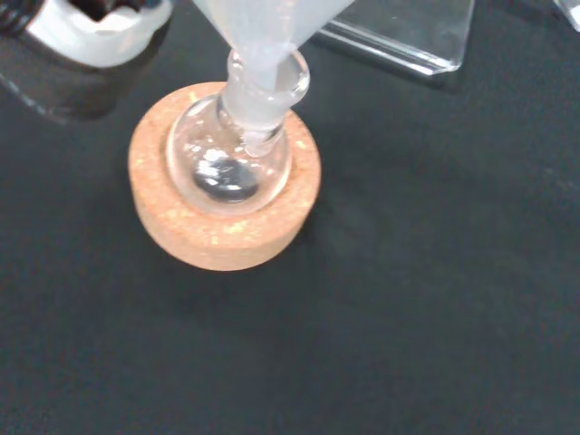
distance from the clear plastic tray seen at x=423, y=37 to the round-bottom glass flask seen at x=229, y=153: 16 cm
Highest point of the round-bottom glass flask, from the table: 9 cm
